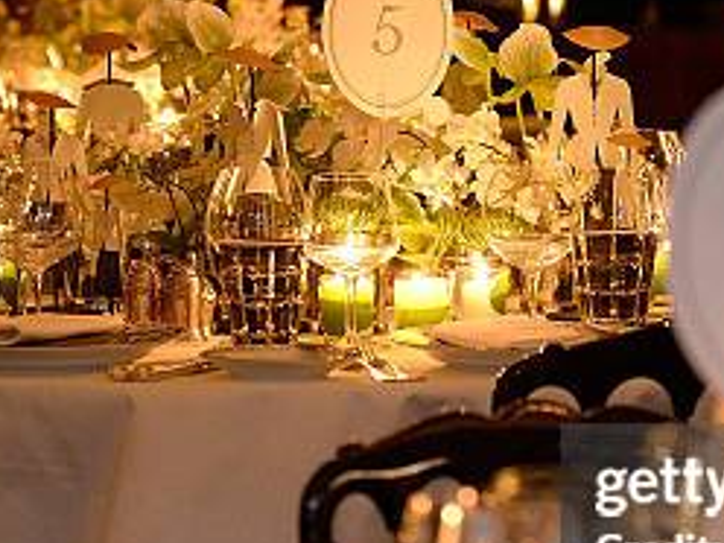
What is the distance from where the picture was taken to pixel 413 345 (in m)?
5.12

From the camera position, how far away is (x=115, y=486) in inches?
190

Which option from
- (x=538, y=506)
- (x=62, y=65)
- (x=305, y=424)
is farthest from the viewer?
(x=62, y=65)

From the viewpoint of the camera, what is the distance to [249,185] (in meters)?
4.96

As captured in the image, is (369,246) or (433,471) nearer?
(433,471)

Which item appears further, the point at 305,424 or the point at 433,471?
the point at 305,424

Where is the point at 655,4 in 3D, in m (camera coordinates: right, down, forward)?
(0.86, -0.78, 10.56)

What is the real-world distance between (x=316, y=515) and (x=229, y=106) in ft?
7.31

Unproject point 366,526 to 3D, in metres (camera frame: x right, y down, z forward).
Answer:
(0.01, 0.33, 4.71)

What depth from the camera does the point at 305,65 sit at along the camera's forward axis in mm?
5657

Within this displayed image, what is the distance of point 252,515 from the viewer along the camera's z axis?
15.7ft

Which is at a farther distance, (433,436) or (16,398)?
(16,398)

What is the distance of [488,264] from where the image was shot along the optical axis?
5393mm

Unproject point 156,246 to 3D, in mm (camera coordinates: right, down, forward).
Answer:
(-303, -37, 5340)

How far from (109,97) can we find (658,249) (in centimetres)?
86

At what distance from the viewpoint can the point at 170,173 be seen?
535cm

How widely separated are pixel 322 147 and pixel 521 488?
301 cm

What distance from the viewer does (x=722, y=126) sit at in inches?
89.1

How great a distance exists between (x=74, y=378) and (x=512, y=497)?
2615 mm

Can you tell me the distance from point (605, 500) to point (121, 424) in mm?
2256

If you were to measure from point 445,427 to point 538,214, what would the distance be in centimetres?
208

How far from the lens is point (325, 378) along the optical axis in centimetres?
484

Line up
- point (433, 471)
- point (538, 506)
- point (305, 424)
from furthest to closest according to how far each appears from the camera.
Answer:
point (305, 424) → point (433, 471) → point (538, 506)
